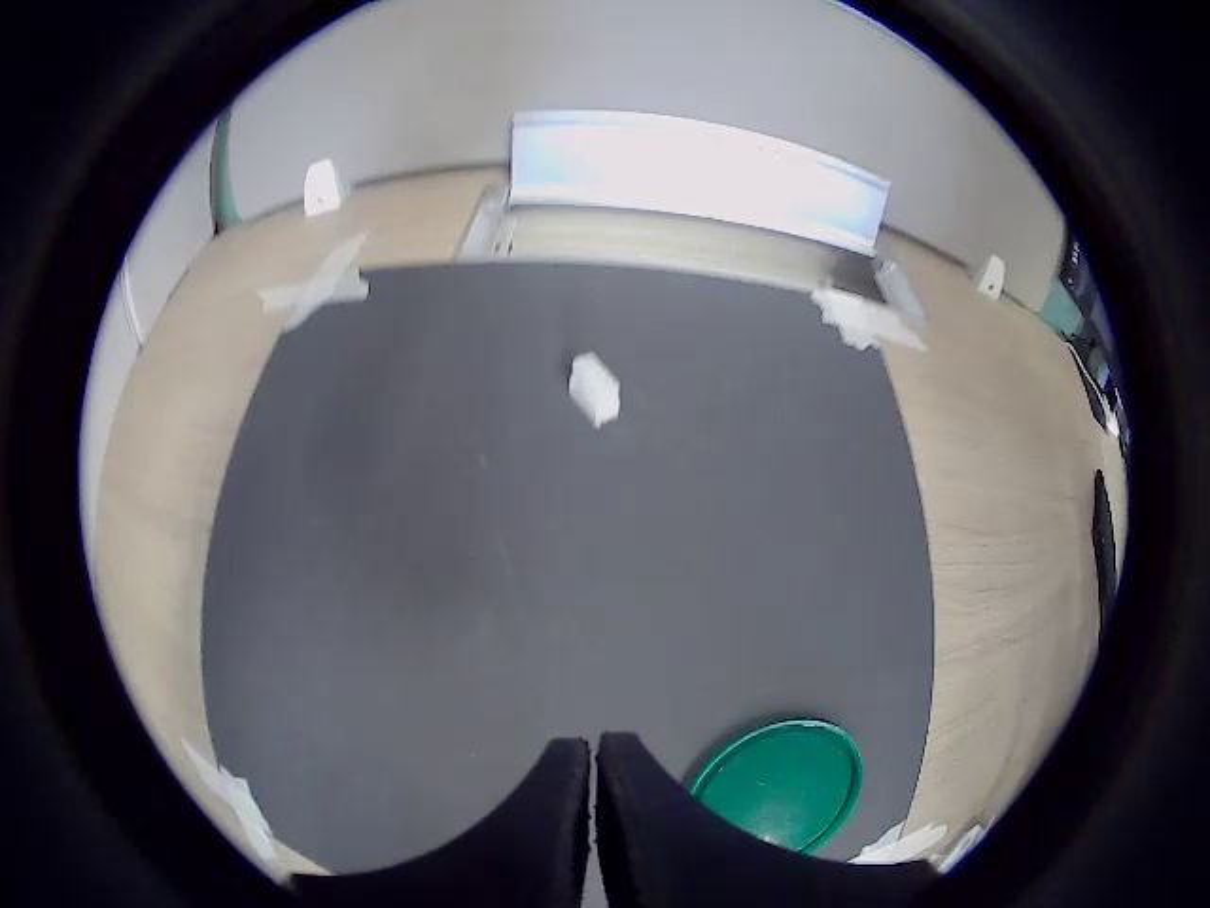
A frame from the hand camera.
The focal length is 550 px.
Input: I'm about to grab the white terminal. How wide is it (cm)?
Output: 3.3
Input: Quick one: the white terminal or the green lid, which is farther out from the camera?
Output: white terminal
Input: Based on this photo, what's the distance between the white terminal at (594,390) and the green lid at (779,780) (cm)?
Output: 19.6
